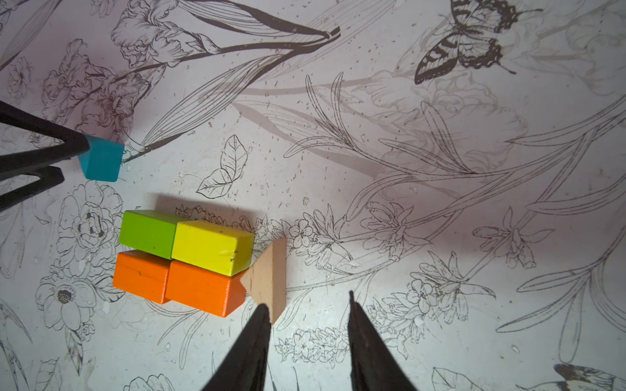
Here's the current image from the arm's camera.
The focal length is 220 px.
Which sideways direction should the gripper take to line up with the yellow brick at 212,246? Answer: Left
Move the green brick at 148,227, not the camera: which way, horizontally, gets it centred in the image? Answer: Right
